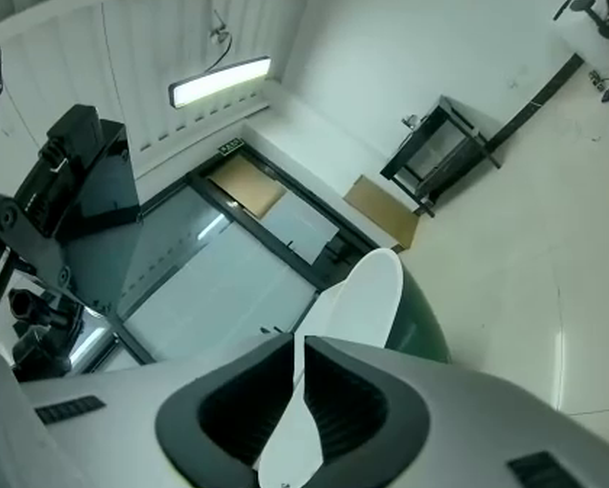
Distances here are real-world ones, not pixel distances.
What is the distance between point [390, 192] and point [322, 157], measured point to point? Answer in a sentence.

It's about 1.0 m.

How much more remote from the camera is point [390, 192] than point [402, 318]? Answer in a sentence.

The gap is 2.0 m.

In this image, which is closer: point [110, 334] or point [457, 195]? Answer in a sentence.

Point [110, 334] is the nearer one.

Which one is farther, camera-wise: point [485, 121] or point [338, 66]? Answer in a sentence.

That would be point [338, 66].

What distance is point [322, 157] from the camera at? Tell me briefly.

2.7 m, roughly.

